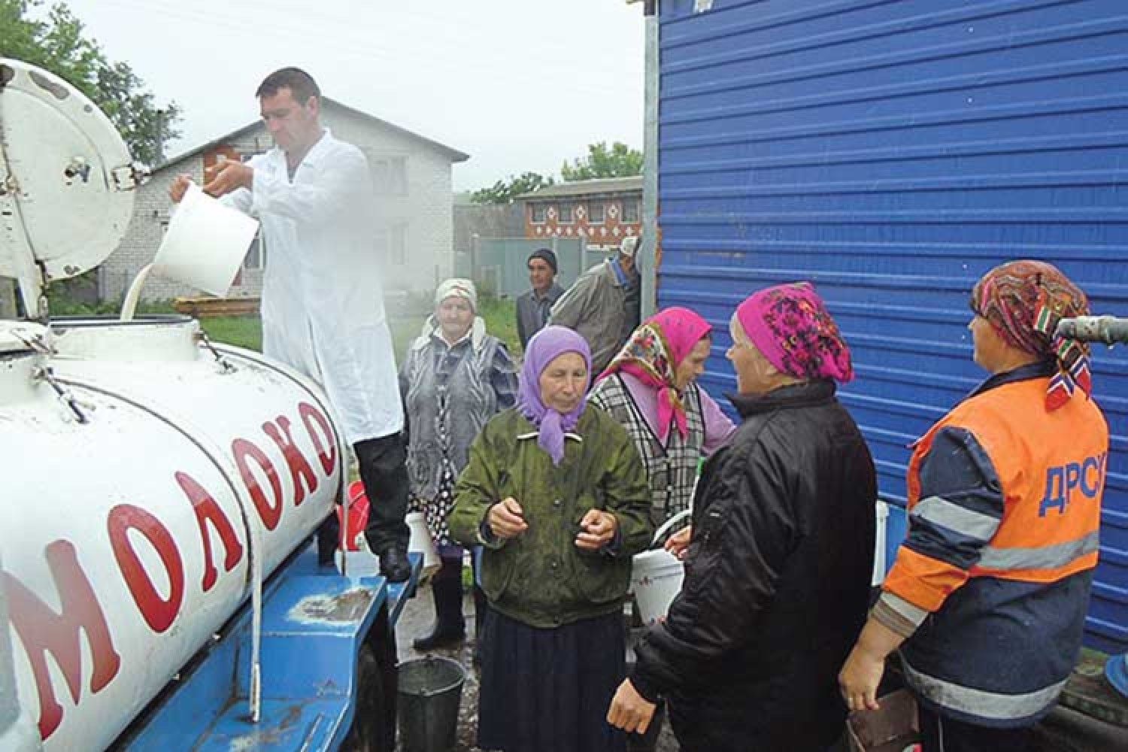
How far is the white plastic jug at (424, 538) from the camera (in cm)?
463.3
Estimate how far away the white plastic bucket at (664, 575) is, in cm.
319.1
